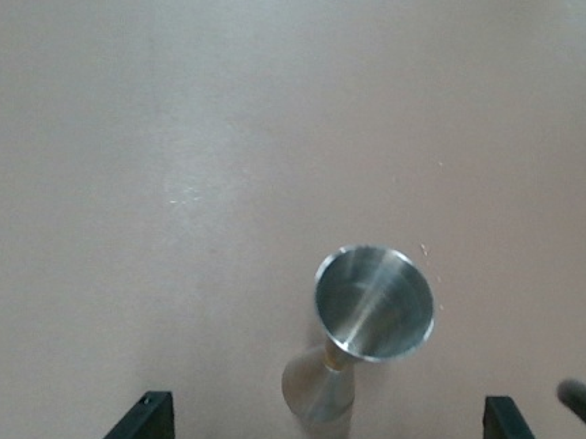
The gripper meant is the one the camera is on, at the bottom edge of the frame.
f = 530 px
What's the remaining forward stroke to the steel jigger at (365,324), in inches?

2.7 in

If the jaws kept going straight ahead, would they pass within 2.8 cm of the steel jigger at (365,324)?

yep

